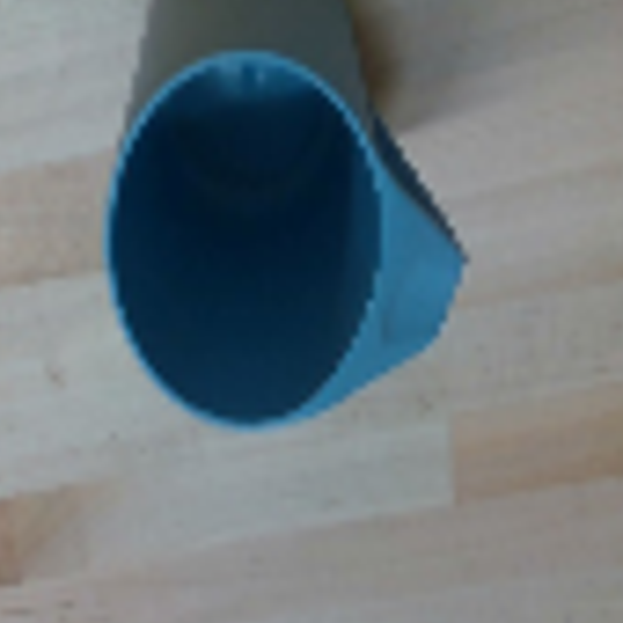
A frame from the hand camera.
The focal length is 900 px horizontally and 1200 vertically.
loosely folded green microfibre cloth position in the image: Not in frame
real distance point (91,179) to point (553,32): 17 cm
